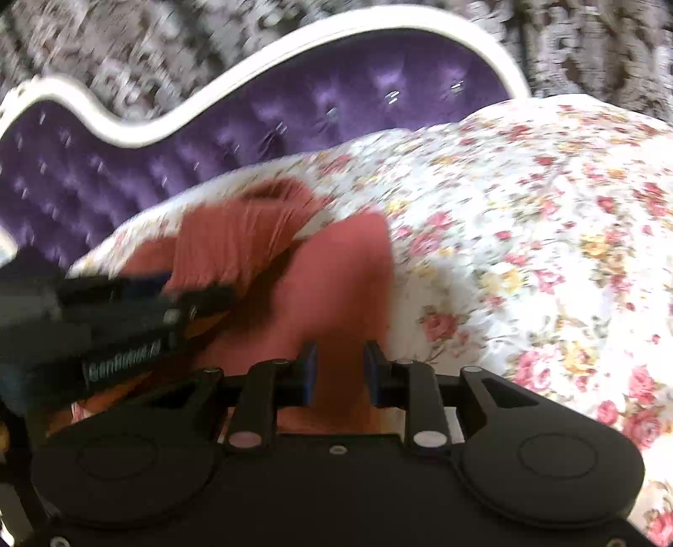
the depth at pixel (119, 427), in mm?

52 mm.

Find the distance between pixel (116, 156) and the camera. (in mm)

513 mm.

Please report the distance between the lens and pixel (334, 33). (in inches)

14.4 in.

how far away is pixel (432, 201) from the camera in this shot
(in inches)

11.2 in.

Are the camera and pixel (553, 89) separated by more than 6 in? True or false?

True.

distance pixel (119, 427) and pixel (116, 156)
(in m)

0.705 m.

